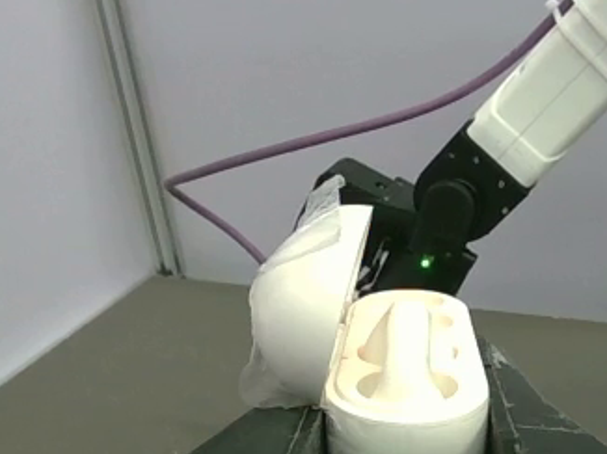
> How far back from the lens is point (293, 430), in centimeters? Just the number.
9.7
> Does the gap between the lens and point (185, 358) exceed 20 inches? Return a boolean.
true
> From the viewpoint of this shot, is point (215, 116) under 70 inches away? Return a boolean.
true
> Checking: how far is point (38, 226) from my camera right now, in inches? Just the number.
34.4
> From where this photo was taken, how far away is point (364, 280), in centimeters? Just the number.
51.4
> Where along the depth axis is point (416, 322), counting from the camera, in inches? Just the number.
4.4
